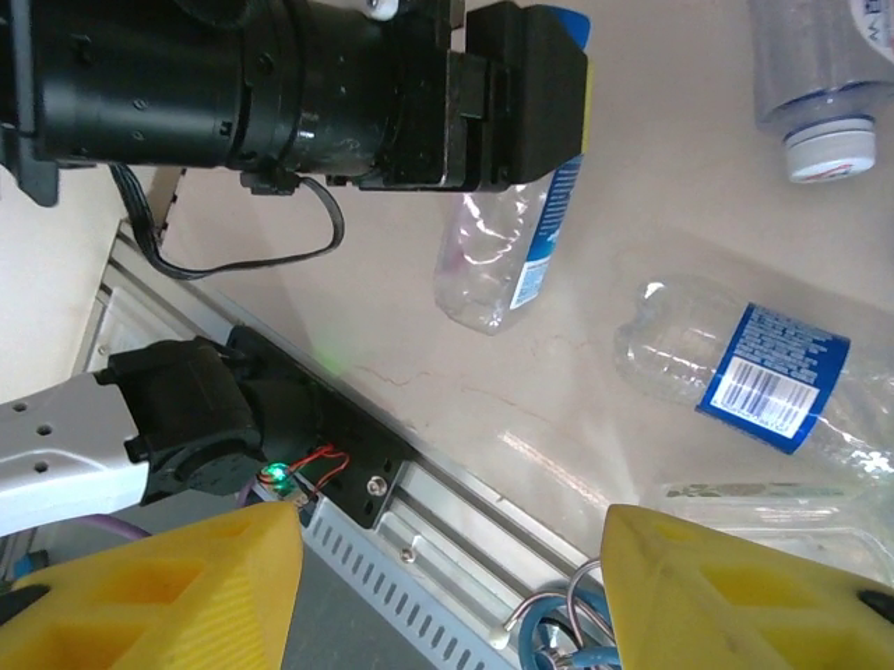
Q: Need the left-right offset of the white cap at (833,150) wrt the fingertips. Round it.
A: 16 centimetres right
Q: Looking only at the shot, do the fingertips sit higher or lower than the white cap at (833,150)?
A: lower
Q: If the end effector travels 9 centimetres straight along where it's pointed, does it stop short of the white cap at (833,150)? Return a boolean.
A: true
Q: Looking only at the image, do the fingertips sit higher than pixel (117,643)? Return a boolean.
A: true
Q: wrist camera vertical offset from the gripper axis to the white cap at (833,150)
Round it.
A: 4 centimetres up
